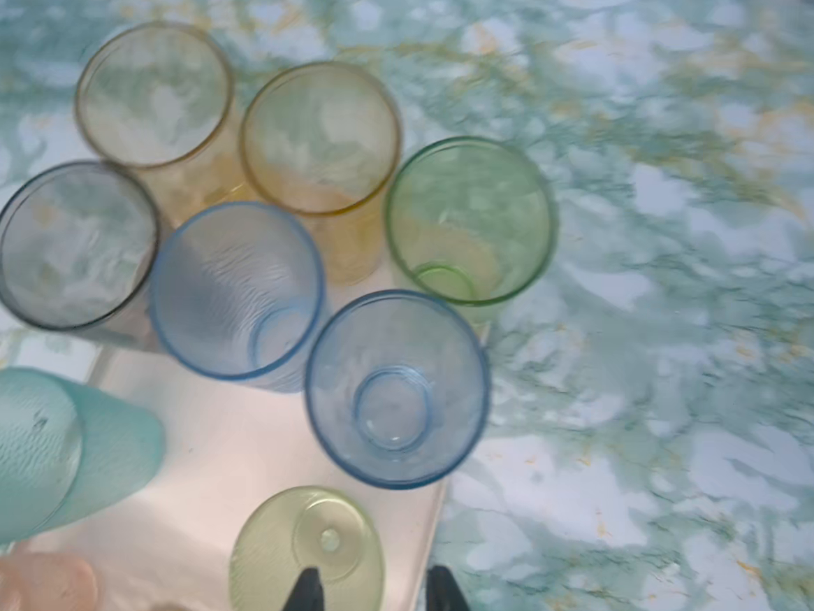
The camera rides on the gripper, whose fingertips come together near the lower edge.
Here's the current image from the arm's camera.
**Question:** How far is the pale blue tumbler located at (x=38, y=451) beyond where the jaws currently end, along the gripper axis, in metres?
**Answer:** 0.116 metres

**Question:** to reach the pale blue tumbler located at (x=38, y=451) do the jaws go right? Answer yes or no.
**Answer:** No

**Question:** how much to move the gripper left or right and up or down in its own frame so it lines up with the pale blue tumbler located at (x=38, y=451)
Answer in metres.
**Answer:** Left: 0.160 metres / down: 0.066 metres

